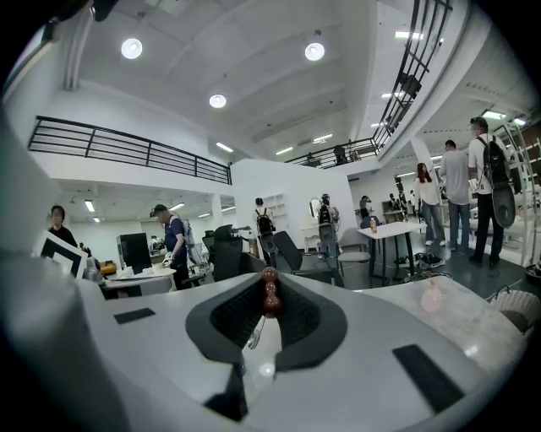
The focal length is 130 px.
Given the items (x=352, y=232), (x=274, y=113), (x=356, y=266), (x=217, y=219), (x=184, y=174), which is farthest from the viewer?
(x=274, y=113)

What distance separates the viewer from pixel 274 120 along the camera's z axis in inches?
209.19

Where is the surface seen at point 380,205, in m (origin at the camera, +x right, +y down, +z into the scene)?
(4.411, -0.352, 4.282)

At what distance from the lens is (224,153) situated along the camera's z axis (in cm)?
625.3

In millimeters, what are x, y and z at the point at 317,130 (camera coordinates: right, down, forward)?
(2424, -4503, 5942)

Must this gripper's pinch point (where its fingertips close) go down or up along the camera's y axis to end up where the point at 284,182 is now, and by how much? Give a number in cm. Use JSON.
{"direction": "up", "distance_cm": 99.8}

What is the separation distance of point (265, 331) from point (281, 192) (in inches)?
141.99

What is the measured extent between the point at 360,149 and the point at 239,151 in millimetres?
5547

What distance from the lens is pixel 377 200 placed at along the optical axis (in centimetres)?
434.2

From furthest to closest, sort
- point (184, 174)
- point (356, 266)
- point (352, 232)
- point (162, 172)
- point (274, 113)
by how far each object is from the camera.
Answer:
1. point (274, 113)
2. point (184, 174)
3. point (162, 172)
4. point (356, 266)
5. point (352, 232)

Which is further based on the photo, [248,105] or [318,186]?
[248,105]

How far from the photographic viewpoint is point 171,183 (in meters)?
2.786

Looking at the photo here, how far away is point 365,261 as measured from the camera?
1316 mm

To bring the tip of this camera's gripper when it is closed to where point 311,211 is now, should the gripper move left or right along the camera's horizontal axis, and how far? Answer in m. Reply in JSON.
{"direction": "right", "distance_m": 1.057}

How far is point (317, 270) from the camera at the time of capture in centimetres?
96.1

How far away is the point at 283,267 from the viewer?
9.151 ft

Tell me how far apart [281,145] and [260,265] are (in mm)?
7467

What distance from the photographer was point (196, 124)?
12.712 feet

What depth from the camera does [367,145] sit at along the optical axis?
404.1 cm

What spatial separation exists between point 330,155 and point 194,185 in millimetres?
5273

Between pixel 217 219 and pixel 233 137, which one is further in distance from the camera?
pixel 233 137

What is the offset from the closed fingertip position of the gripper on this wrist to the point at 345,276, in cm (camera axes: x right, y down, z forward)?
(119.0, 95.7, 168.3)

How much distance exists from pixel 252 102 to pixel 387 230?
19.749ft

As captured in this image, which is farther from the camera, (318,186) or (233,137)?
(233,137)

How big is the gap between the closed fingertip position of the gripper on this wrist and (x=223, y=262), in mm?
1301

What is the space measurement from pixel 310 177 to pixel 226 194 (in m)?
2.943

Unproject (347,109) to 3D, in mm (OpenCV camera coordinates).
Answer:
(3478, -4835, 4385)
